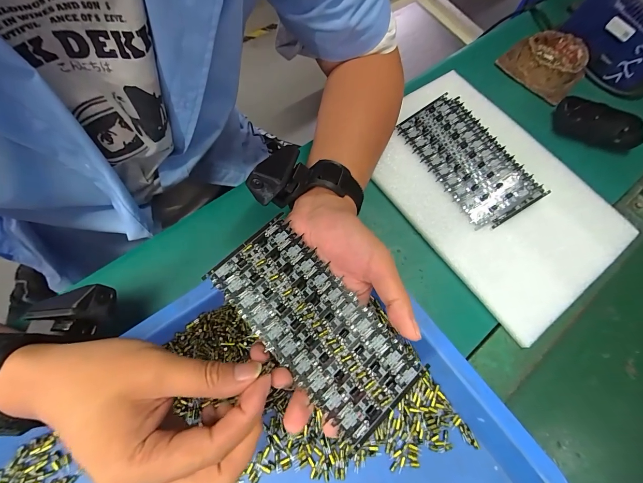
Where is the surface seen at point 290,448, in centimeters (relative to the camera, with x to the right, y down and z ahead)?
(-2.6, 17.7, 25.4)

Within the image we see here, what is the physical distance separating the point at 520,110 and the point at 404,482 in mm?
484

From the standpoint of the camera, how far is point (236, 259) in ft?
0.777

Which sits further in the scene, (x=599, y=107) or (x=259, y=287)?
(x=599, y=107)

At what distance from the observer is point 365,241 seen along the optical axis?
224mm

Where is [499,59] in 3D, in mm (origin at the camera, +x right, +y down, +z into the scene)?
(275, -281, 458)

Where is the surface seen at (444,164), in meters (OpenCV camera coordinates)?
(0.149, -0.094, 0.360)

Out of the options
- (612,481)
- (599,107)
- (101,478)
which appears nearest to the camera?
(101,478)

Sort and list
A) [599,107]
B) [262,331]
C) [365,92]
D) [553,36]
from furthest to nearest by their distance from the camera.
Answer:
[553,36]
[599,107]
[365,92]
[262,331]

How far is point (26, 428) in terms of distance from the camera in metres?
0.188

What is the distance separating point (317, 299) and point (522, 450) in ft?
0.685

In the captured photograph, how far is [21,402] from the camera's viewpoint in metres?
0.178

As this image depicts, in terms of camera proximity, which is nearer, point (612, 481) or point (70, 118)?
point (70, 118)

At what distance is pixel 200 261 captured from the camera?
32.6cm

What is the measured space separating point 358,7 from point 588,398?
32.44 inches

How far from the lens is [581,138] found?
390 mm

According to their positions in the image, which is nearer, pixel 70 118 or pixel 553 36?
pixel 70 118

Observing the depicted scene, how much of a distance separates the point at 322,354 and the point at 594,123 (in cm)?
45.8

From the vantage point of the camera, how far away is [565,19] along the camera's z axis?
44.1 cm

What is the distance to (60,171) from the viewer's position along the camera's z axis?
0.272 m

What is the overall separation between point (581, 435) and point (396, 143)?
0.749m

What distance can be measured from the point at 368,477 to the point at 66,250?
17.42 inches

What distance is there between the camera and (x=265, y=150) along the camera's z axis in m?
0.535
